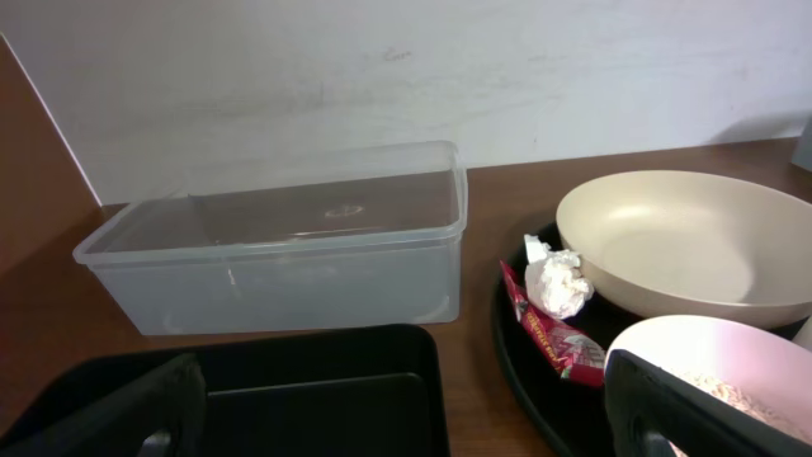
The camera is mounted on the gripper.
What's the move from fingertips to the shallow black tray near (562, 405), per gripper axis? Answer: Right: 9.8 centimetres, down: 14.1 centimetres, forward: 11.2 centimetres.
